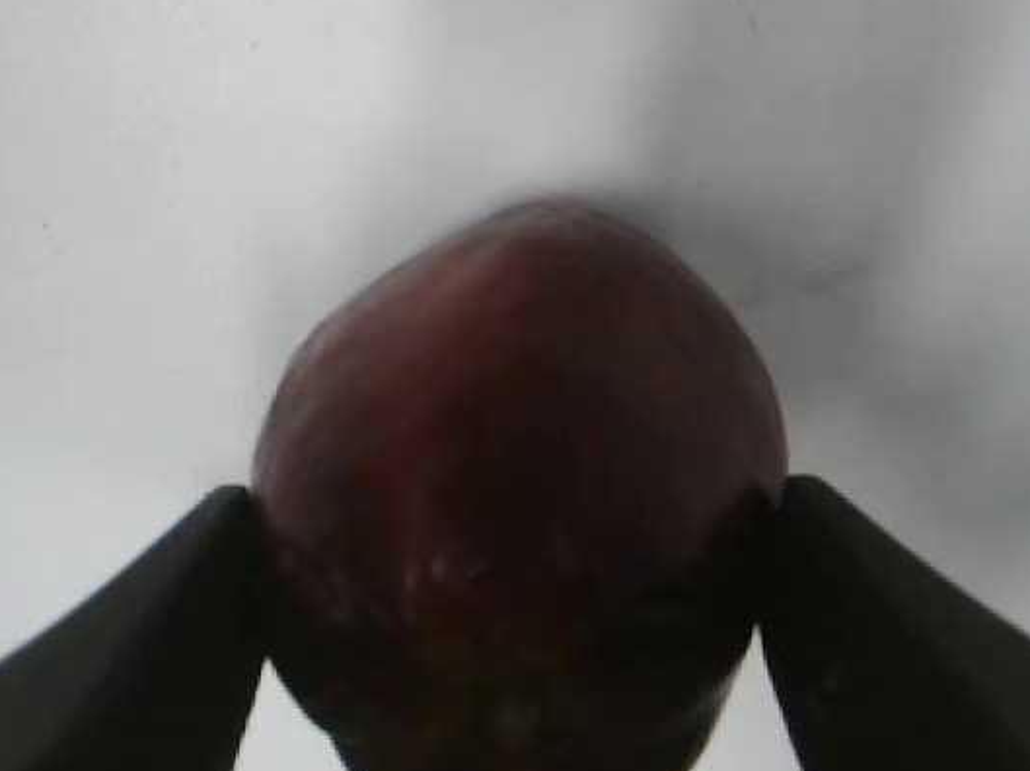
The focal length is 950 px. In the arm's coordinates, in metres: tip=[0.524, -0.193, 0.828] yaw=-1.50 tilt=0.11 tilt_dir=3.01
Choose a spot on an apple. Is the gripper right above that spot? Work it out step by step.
Apple: pixel (516, 417)
Going straight down, the gripper lands at: (520, 560)
Error right in the image ≈ -0.001 m
Error up in the image ≈ 0.029 m
Image right, in the arm's axes = (cos(yaw), sin(yaw)) = (cos(-1.50), sin(-1.50)) = (0.071, -0.997)
Image up, in the arm's axes = (-sin(yaw), cos(yaw)) = (0.997, 0.071)
Move = error right × image right + error up × image up = -0.001 × (0.071, -0.997) + 0.029 × (0.997, 0.071) = (0.029, 0.003) m
New position = tip + move = (0.524, -0.193) + (0.029, 0.003) = (0.553, -0.190) m
Distance to move = √(0.029² + 0.003²) = 0.029 m
Lined up (within 0.02 m)? 0.029 ≥ 0.02, so no
